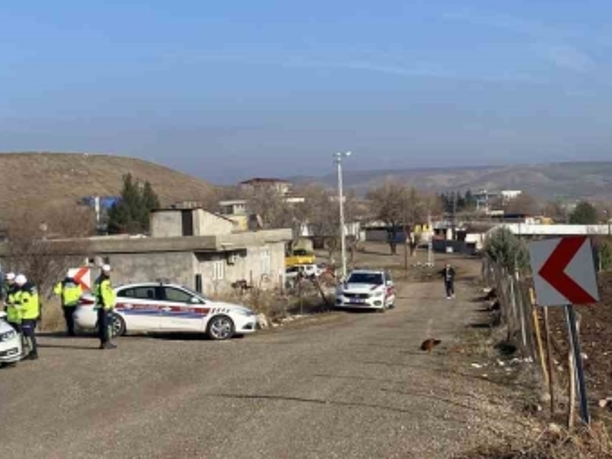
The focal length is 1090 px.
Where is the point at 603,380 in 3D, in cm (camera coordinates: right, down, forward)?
(433, 220, 1540)

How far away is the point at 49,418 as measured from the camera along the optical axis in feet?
42.4

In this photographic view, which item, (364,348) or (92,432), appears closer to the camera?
(92,432)

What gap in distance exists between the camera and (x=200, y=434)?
36.2 feet

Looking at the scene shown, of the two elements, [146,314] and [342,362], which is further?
[146,314]

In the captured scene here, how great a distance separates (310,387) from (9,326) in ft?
22.2

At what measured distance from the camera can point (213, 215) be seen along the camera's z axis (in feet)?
210

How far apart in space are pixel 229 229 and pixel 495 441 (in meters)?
56.9

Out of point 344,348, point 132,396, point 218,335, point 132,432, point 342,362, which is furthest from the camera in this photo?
point 218,335

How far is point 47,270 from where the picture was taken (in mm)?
49344

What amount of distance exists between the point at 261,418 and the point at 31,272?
38.5 meters

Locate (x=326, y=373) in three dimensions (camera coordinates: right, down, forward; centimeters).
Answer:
(30, 209, 1577)

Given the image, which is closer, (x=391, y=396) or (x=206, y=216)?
(x=391, y=396)

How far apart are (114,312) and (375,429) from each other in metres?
15.6

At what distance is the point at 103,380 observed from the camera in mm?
16286

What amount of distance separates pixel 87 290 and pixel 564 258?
18.4 m

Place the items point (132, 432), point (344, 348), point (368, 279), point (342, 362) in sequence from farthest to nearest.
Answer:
point (368, 279), point (344, 348), point (342, 362), point (132, 432)

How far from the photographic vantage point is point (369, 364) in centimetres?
1707

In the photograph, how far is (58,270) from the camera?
1961 inches

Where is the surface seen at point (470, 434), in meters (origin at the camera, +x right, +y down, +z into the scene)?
(1.57, 1.97, 10.25)

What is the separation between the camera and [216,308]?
25.5 metres

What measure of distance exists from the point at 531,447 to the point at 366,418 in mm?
3780

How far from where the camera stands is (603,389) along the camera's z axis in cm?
1429
